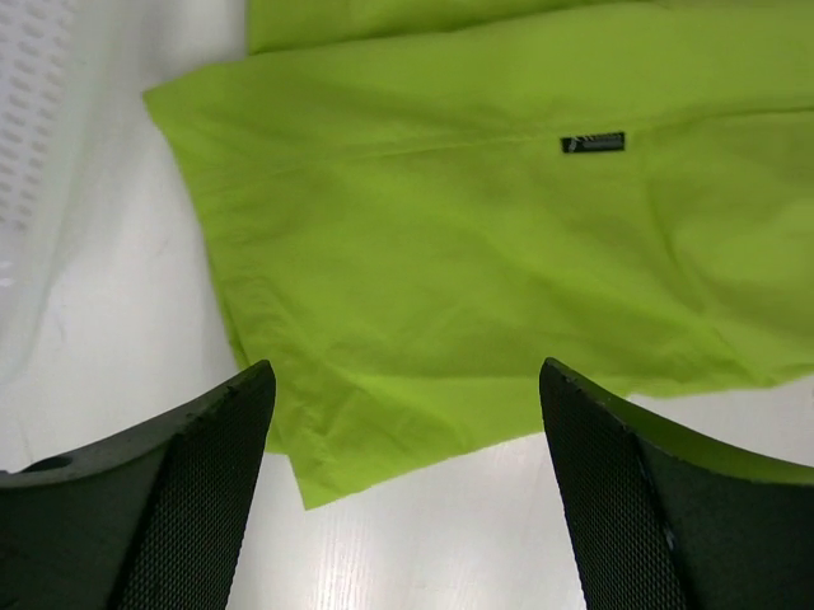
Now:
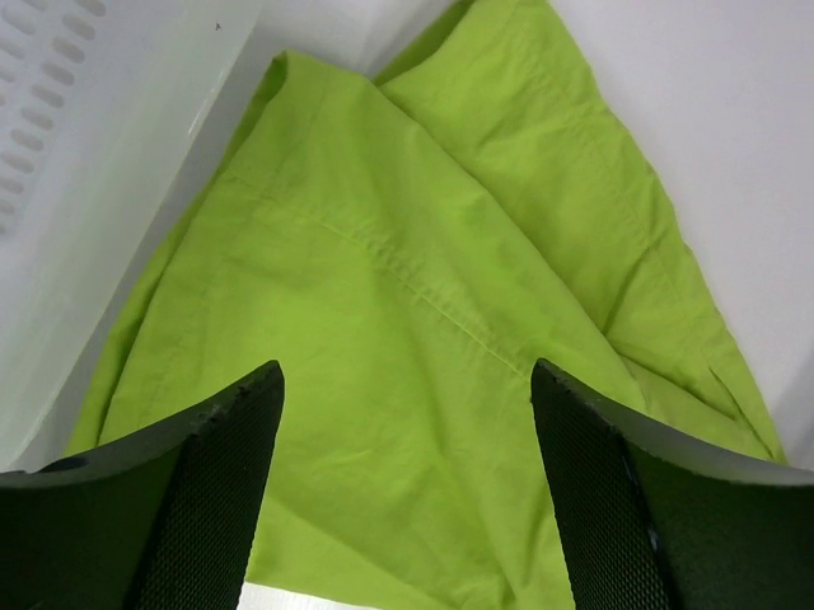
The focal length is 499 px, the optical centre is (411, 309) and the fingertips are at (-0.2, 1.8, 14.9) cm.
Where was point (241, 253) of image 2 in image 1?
[245, 235]
